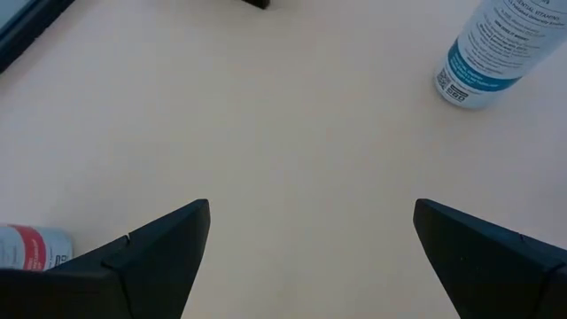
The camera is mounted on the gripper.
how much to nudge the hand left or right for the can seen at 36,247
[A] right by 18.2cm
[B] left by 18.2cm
B
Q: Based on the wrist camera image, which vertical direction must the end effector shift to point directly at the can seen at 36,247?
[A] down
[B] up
A
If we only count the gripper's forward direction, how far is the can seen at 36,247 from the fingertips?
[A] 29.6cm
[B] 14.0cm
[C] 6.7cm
C
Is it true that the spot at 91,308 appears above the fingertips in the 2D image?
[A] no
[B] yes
A
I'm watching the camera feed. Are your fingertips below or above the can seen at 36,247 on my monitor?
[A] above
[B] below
A
